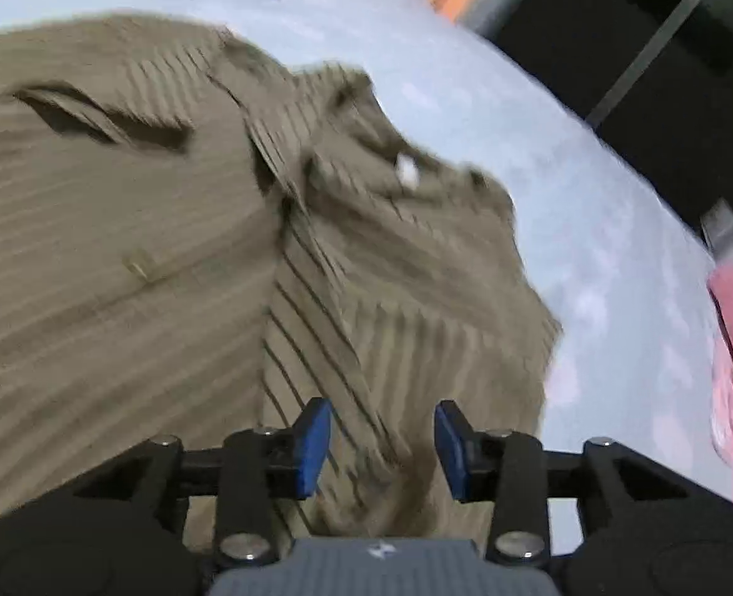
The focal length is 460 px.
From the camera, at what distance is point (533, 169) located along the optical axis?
0.600 metres

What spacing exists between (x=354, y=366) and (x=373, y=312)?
1.71 inches

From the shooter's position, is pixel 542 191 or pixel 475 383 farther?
pixel 542 191

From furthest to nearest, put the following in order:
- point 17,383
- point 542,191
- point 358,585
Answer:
1. point 542,191
2. point 17,383
3. point 358,585

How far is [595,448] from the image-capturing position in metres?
0.084

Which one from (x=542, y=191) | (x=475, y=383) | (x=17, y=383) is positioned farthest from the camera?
(x=542, y=191)

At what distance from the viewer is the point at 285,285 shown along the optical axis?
248 millimetres

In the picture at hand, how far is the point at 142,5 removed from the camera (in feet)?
1.378

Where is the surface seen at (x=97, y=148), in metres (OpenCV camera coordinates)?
(-0.167, -0.092, 0.244)

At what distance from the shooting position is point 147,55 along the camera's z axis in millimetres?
300

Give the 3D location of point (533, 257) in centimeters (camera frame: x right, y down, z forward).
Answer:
(15.8, -3.9, 42.1)

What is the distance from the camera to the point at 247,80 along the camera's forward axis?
0.367 metres

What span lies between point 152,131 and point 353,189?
0.142 m

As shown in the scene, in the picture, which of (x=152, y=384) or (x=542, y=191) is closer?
(x=152, y=384)

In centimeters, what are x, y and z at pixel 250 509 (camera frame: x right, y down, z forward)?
(-1.8, 3.3, 6.6)

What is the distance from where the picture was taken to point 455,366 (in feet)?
0.781

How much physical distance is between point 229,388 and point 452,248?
7.06 inches

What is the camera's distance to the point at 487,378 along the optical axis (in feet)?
0.805

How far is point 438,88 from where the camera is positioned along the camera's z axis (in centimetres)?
66.4

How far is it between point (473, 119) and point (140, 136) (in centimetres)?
50.8

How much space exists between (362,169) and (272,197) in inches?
3.76

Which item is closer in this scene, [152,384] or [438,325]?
[152,384]
